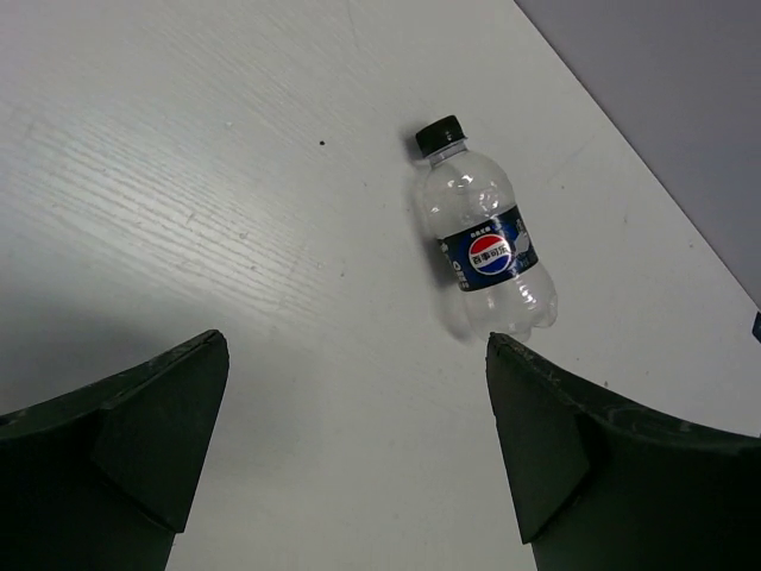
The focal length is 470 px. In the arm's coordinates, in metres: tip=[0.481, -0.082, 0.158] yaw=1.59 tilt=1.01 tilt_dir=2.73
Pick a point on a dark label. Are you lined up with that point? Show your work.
Dark label: pixel (480, 244)
Going straight down, the gripper lands at: (230, 317)
Error right in the picture ≈ 0.142 m
Error up in the picture ≈ 0.044 m
Picture right, in the arm's axes = (cos(yaw), sin(yaw)) = (cos(1.59), sin(1.59)) = (-0.019, 1.000)
Picture up, in the arm's axes = (-sin(yaw), cos(yaw)) = (-1.000, -0.019)
Move = error right * picture right + error up * picture up = 0.142 * (-0.019, 1.000) + 0.044 * (-1.000, -0.019) = (-0.047, 0.141) m
Goal = tip + move = (0.481, -0.082) + (-0.047, 0.141) = (0.434, 0.059) m
Distance to move = sqrt((-0.047)^2 + 0.141^2) = 0.149 m
Lined up (within 0.02 m)? 0.149 >= 0.02, so no
